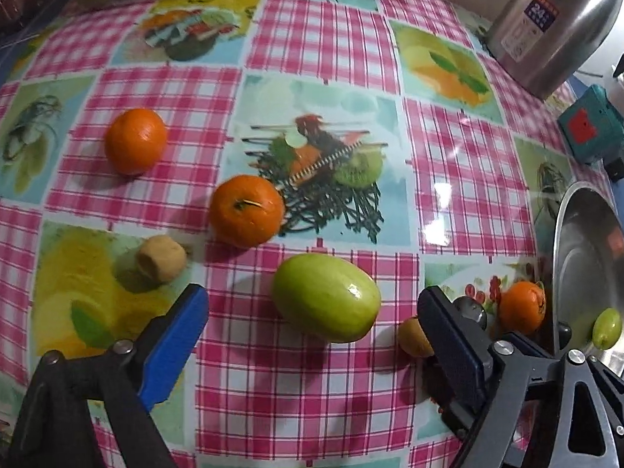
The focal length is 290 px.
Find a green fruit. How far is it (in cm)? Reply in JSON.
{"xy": [325, 304], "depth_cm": 11.4}
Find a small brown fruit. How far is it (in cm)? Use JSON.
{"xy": [161, 259], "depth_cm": 12.1}
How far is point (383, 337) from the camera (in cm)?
14.6
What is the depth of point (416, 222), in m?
0.174
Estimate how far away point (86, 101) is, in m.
0.163
